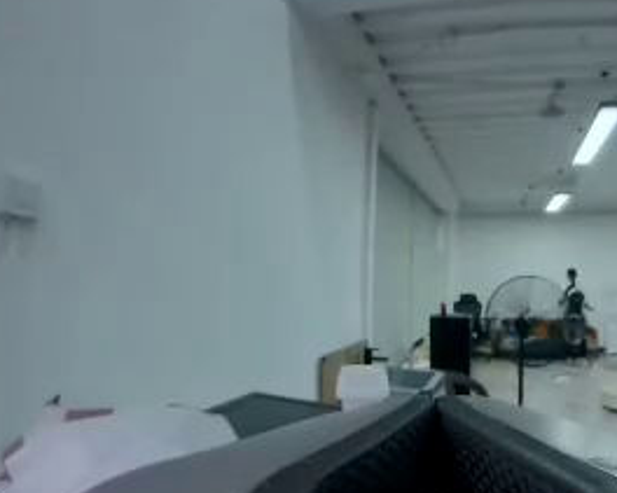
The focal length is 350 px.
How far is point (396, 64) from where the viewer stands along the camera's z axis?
2331 millimetres

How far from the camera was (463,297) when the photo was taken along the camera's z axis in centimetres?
565.1

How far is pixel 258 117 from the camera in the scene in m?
1.47

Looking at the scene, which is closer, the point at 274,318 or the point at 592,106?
the point at 274,318

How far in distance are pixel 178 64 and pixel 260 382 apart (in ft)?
3.96

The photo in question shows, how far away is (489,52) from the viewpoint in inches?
77.35

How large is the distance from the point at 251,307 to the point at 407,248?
2928 mm

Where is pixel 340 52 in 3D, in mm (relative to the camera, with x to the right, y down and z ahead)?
(140, -1186, 2019)

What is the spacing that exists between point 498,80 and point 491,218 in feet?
12.52

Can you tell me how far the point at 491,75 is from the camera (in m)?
2.22

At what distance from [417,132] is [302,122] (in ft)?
6.42

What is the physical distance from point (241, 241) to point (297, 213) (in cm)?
41.4

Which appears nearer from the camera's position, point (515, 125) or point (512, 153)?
point (515, 125)

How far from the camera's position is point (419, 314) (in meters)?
4.45

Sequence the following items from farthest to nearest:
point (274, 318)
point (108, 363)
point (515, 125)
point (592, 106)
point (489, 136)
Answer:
point (489, 136), point (515, 125), point (592, 106), point (274, 318), point (108, 363)

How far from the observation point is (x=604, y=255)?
14.755 feet

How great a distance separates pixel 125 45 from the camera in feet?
3.06

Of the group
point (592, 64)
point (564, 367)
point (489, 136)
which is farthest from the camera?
point (564, 367)

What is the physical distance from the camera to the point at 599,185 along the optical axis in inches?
161.94

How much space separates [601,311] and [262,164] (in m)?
5.92

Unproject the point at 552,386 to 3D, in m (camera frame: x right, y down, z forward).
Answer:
(2.862, 1.822, 3.505)

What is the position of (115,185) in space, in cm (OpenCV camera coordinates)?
(-52.7, -15.5, 96.6)

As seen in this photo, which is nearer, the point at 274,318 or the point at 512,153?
the point at 274,318
